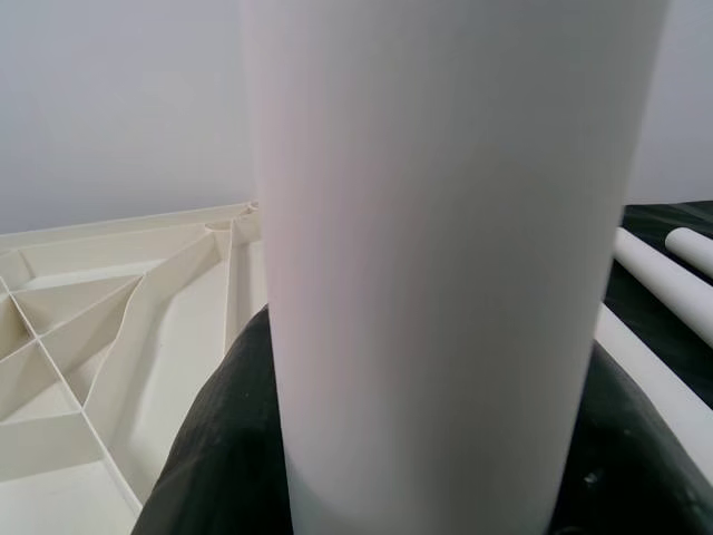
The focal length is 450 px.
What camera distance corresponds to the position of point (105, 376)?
271mm

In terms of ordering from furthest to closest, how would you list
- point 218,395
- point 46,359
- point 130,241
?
1. point 130,241
2. point 46,359
3. point 218,395

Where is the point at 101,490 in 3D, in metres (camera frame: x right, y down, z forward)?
(-0.112, 0.100, 0.197)

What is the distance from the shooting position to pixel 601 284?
0.055 meters

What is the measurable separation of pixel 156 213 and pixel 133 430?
354 millimetres

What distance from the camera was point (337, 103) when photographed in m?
0.044

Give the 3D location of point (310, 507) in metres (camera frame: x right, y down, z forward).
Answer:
(-0.007, 0.034, 0.061)

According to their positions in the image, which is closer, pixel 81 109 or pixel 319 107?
pixel 319 107

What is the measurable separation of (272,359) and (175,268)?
0.365 m

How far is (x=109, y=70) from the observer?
0.462 meters

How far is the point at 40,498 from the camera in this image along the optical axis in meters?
0.199

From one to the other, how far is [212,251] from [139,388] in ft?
0.650

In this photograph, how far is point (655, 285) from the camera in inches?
13.36

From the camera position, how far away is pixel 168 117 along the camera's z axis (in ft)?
1.588

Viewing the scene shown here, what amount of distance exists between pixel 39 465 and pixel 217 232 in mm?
279

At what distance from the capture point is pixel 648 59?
0.148 feet

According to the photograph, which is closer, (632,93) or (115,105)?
(632,93)

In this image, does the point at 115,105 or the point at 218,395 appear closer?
the point at 218,395

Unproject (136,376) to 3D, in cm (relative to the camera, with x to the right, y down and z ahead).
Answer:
(-13.7, 7.1, 27.8)

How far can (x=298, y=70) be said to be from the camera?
0.044m

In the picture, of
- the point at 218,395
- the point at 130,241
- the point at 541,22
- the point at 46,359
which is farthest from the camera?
the point at 130,241

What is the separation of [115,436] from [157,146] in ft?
1.181
